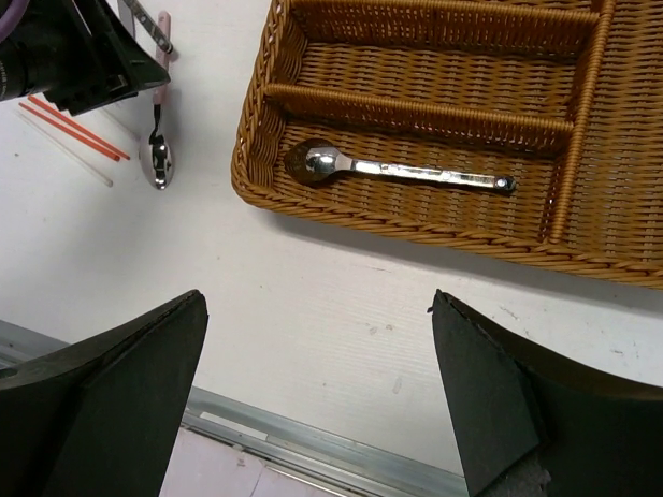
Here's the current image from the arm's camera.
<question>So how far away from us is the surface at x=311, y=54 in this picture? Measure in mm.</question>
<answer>roughly 419 mm</answer>
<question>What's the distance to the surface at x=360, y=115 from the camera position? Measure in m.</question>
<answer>roughly 0.371 m</answer>
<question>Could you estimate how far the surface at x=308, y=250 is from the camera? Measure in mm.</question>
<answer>roughly 406 mm</answer>
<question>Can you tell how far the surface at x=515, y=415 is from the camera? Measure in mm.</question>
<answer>roughly 81 mm</answer>
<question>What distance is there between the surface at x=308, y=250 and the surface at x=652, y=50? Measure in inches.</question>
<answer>roughly 12.9 in</answer>
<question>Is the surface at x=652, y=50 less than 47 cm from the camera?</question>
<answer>yes</answer>
